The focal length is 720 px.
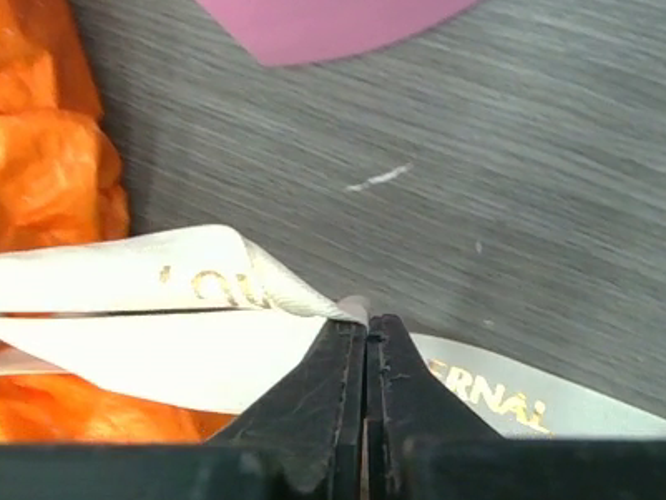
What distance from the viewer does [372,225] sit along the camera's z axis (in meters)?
0.248

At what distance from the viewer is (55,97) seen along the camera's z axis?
0.256 metres

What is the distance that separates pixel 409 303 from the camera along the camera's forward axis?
243mm

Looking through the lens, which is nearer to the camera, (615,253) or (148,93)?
(615,253)

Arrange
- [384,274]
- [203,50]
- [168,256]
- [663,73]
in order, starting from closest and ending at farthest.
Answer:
[168,256], [663,73], [384,274], [203,50]

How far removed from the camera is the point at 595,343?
0.724 ft

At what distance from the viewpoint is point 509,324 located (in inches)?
9.08

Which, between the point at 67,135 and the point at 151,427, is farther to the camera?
the point at 67,135

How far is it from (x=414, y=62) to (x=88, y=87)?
12.5 cm

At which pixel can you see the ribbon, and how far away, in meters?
(88, 271), 0.167 meters

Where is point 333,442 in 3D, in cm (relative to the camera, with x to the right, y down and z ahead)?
(0.0, 2.1, 8.0)

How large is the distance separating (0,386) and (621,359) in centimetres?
19.4

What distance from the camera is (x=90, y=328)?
0.171m

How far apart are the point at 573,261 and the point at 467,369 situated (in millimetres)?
49

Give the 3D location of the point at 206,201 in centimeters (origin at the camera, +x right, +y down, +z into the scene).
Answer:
(-4.7, -1.8, 27.2)

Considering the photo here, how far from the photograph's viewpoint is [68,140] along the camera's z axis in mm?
254

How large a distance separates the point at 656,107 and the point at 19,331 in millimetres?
191

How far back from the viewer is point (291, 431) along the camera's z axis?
0.085 metres
